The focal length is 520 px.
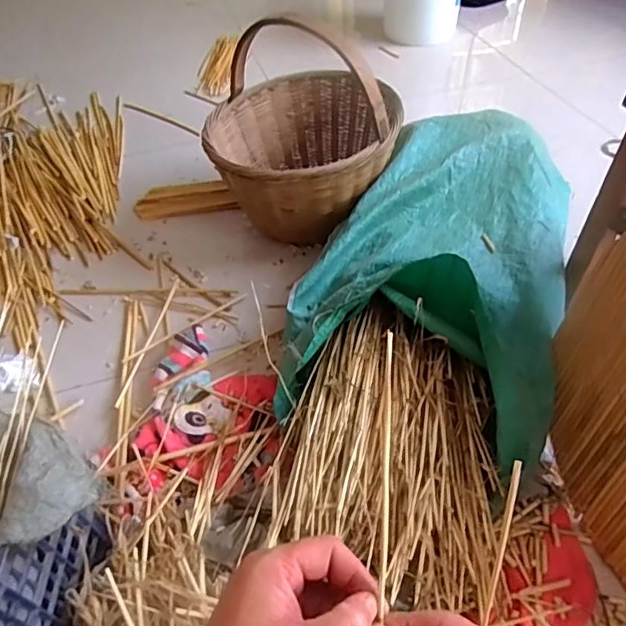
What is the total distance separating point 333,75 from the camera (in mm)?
1255

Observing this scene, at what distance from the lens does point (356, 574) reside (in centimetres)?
28.3

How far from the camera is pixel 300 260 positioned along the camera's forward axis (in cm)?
118.8

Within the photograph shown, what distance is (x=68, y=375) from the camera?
3.308 ft

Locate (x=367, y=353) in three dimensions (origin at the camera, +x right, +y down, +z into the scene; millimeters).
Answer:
(86, 63, 822)

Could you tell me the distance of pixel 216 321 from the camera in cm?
106.7

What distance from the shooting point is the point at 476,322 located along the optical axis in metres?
0.748

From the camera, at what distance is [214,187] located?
54.81 inches

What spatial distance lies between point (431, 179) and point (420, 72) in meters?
1.107

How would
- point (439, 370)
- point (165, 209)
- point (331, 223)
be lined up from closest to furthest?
1. point (439, 370)
2. point (331, 223)
3. point (165, 209)

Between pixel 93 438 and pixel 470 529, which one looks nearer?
pixel 470 529

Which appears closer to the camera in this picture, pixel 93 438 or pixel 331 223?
pixel 93 438

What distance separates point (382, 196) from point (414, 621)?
847 mm

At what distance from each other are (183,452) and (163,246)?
23.11 inches

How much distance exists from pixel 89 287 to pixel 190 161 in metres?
0.506

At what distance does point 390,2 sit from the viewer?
1838 millimetres

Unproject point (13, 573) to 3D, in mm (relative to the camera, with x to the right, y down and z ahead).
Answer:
(-305, 265, 532)

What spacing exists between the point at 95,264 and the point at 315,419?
0.747m

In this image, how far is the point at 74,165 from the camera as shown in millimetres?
1490

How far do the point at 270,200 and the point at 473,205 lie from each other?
1.290 ft

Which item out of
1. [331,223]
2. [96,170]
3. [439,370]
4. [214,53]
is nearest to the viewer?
[439,370]

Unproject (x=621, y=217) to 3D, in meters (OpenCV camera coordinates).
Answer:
(0.459, -0.143, 0.784)

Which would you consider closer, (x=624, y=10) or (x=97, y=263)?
(x=97, y=263)
